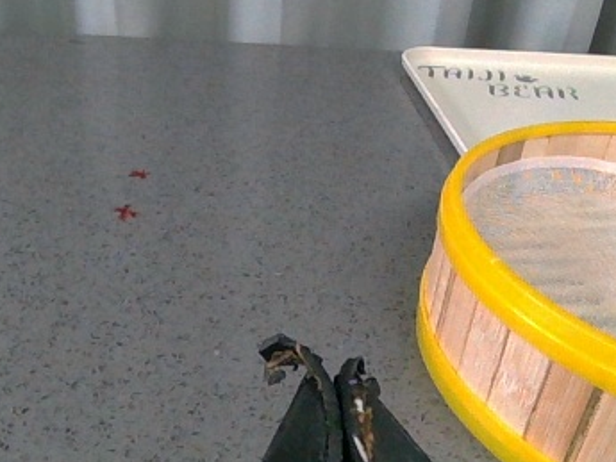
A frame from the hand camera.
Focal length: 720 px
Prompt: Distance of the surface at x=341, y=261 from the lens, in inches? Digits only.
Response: 14.4

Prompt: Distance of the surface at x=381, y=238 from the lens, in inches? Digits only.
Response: 15.3

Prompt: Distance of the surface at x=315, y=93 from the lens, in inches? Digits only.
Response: 23.2

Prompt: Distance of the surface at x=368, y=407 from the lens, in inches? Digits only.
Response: 3.5

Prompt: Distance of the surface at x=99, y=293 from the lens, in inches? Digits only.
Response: 12.8

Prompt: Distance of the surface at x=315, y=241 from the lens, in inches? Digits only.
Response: 15.0

